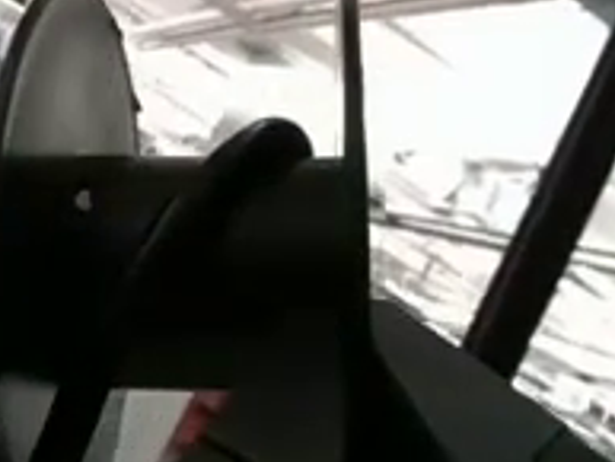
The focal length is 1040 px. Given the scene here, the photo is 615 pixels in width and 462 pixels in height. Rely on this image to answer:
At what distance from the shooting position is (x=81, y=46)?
0.137 metres

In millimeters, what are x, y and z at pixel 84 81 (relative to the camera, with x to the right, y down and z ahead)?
(-30, -20, 137)

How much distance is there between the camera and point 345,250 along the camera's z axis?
11.8cm

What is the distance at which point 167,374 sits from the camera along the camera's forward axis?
0.118 metres

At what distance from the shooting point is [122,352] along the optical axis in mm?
120

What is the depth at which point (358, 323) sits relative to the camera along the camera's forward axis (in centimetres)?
9.8

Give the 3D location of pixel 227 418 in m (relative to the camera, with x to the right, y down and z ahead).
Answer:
(-0.006, 0.014, 0.076)

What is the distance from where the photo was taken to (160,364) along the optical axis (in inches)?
4.77

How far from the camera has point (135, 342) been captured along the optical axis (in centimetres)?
12.0

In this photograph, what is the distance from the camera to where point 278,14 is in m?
5.188

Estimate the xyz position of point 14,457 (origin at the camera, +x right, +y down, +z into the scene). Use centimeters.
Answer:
(-3.4, 2.6, 11.9)

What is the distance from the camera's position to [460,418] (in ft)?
0.252
